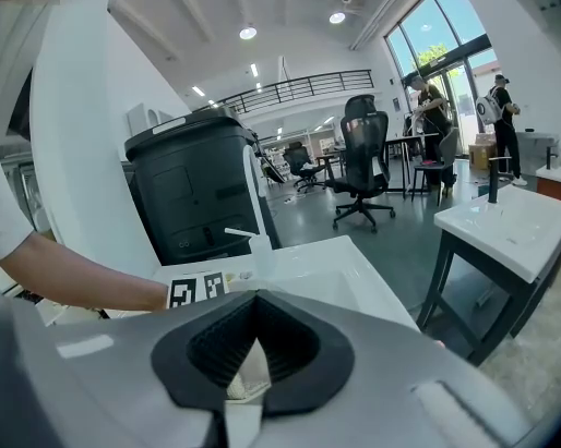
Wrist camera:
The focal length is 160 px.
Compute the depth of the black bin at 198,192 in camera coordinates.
0.58 meters
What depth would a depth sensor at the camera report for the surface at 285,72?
4.34 meters
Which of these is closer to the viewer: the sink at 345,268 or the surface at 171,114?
The sink at 345,268
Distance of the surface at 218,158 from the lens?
0.57 meters
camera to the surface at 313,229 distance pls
1.80 meters
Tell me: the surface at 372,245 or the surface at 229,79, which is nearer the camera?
The surface at 372,245
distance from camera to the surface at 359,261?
0.40 meters
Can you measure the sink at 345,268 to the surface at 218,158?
0.56 meters
